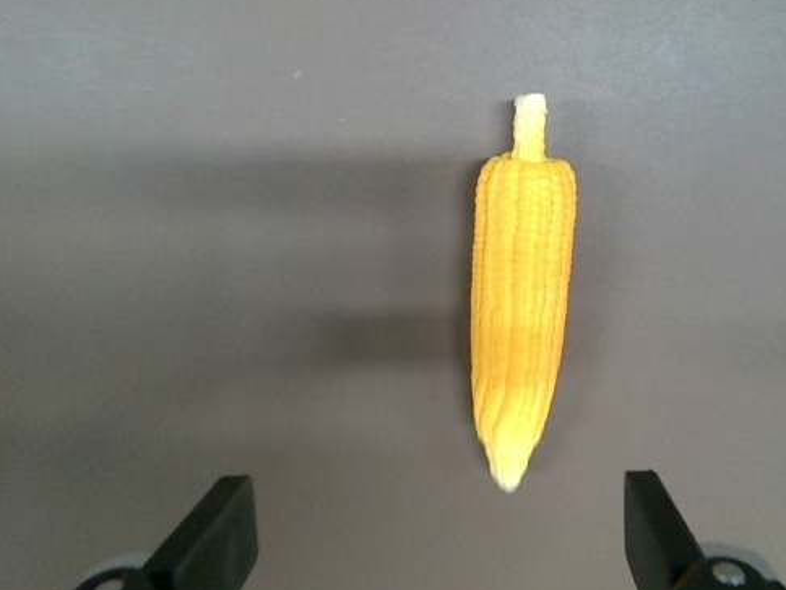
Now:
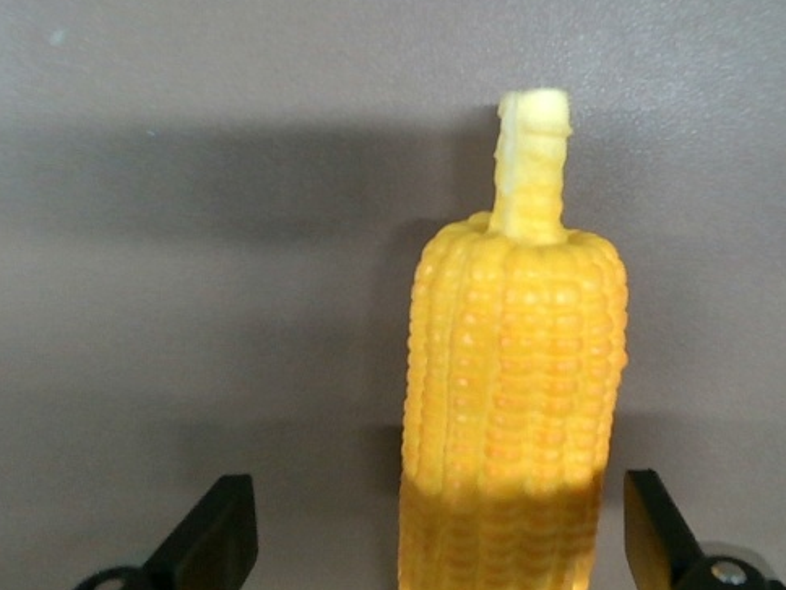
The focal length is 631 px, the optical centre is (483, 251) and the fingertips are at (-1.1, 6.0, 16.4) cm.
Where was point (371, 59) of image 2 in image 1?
[451, 80]
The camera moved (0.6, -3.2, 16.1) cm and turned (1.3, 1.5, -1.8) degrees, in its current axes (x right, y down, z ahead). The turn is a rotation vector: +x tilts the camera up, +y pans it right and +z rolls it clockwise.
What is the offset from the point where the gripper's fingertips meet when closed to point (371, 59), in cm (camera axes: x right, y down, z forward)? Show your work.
Same point in image 1: (451, 80)
Lens distortion: small
Without the rotation = (451, 80) rotated by (-1.3, -1.5, 1.8) degrees = (440, 94)
Disparity in x = 440 − 371 = 69 px
Pixels from centre = 440 − 483 = -43 px
Depth = (focal length × move right − pixels from centre × move ahead) ÷ disparity = (631 × 0.6 − (-43) × 16.1) ÷ 69 = (378.6 − (-692.3)) ÷ 69 = 1070.9 ÷ 69 = 15.5 cm
Right of the camera = (x − centre x) × depth ÷ focal length = (371 − 483) × 15.5 ÷ 631 = -2.8 cm
Down from the camera = (y − centre y) × depth ÷ focal length = (59 − 251) × 15.5 ÷ 631 = -4.7 cm
Offset = (right, down, depth) − fingertips = (-2.8, -4.7, 15.5) − (-1.1, 6.0, 16.4) = (-1.7, -10.7, -0.9) cm
Between the fingers? no
